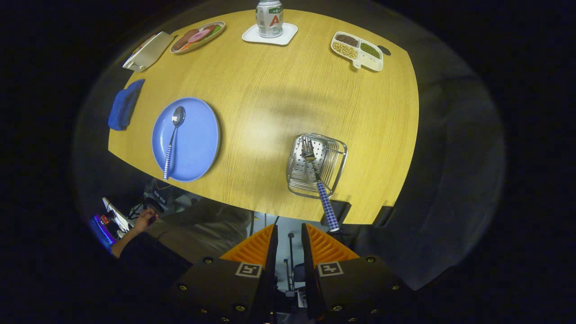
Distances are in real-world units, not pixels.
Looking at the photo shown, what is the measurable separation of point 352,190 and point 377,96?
0.28 m

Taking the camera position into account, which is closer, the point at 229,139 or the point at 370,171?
the point at 229,139

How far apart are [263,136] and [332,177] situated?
0.18 meters

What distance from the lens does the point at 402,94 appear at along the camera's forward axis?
0.28m

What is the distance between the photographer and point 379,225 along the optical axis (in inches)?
14.02

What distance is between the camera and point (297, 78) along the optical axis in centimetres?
26.5

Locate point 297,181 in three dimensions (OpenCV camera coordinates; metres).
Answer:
(0.012, 0.033, 0.319)

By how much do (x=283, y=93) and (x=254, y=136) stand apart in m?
0.12

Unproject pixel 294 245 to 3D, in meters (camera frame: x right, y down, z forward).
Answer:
(0.025, 0.898, 1.309)

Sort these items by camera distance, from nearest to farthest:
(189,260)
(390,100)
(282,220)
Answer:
(189,260) → (390,100) → (282,220)

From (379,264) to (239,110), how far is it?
340 millimetres

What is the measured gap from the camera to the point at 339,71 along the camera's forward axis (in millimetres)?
263

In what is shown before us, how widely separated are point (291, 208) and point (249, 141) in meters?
0.20

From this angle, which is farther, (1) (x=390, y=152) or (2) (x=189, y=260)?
(1) (x=390, y=152)

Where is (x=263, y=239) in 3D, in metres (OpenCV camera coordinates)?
(-0.024, 0.070, 0.111)

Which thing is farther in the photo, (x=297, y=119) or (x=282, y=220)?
(x=282, y=220)

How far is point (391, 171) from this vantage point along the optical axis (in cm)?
33.3

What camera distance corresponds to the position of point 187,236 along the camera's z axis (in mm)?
281

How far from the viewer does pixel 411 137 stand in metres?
0.31

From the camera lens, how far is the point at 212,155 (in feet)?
0.88

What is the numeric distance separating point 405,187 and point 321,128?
33.5 centimetres

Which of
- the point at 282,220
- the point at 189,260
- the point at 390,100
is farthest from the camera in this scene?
the point at 282,220

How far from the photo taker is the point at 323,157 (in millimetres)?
306
